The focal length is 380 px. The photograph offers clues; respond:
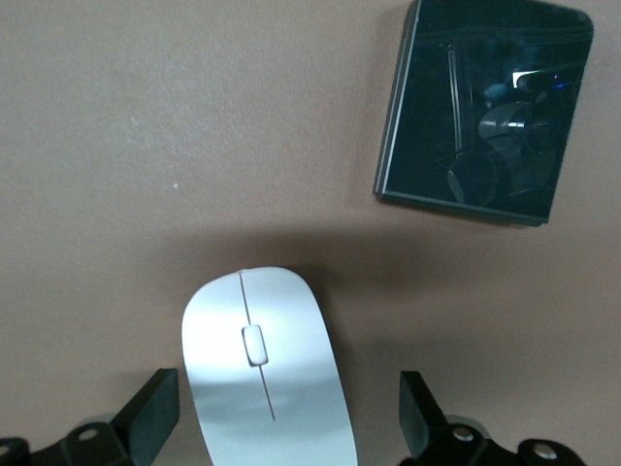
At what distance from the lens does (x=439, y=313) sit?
172 mm

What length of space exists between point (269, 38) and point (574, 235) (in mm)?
162

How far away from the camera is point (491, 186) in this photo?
0.482ft

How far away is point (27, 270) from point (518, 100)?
205 millimetres

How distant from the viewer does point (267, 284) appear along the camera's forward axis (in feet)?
0.49

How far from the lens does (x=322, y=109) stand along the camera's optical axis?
0.15 m

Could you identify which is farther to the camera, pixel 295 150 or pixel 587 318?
pixel 587 318

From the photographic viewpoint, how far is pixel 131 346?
16.0 cm

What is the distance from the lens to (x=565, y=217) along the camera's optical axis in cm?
17.2

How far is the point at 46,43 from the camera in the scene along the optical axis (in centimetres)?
13.9

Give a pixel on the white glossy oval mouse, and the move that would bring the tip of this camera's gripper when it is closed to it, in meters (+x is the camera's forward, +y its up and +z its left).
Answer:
(264, 367), offset (-0.018, 0.012, 0.009)

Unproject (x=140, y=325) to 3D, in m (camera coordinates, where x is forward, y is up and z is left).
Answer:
(0.159, -0.038, 0.074)

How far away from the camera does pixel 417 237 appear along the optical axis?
0.17 meters

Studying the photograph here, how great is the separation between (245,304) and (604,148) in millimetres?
173

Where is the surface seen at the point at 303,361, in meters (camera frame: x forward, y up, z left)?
(0.149, -0.049, 0.004)

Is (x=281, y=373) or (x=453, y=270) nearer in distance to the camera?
(x=281, y=373)

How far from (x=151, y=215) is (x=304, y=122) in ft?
0.24
